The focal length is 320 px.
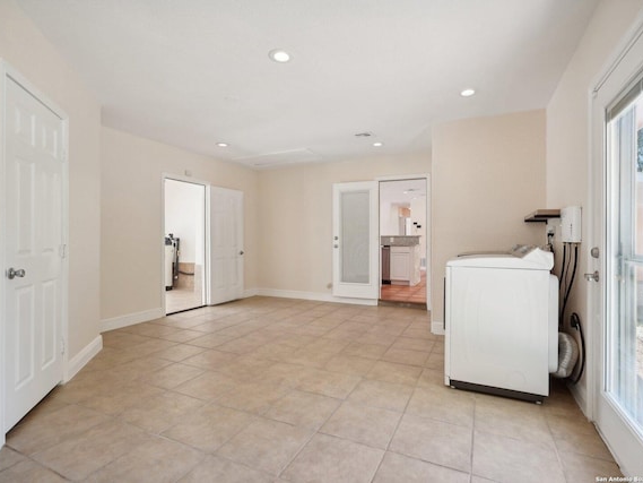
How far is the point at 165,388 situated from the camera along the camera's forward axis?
247cm

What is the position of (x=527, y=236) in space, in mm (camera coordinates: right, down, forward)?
(2255, -47, 3427)

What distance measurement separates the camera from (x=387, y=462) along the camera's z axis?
161cm

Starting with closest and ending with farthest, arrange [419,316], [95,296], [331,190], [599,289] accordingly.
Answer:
[599,289] < [95,296] < [419,316] < [331,190]

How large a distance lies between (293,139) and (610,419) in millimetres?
4225

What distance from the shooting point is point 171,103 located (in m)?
3.32

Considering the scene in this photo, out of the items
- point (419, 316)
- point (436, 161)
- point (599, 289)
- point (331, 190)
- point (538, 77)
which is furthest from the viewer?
point (331, 190)

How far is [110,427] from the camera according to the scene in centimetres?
197

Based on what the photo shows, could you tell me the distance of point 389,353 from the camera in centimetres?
320

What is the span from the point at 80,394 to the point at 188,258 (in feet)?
17.6

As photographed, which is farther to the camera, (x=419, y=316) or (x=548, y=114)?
(x=419, y=316)

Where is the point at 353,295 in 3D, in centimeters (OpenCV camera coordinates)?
(57, 97, 567)

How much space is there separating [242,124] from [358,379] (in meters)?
3.15

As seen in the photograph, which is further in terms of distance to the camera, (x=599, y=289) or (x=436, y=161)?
(x=436, y=161)

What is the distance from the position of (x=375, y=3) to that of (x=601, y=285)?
2108 millimetres

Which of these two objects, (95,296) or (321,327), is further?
(321,327)

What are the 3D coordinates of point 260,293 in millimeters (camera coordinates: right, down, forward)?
(-1246, 1073, 6608)

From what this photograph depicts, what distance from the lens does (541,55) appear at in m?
2.37

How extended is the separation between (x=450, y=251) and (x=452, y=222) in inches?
13.8

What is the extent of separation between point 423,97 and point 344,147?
194 cm

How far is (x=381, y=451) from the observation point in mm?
1689

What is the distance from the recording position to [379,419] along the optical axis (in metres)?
2.01

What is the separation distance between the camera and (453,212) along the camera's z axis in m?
3.74
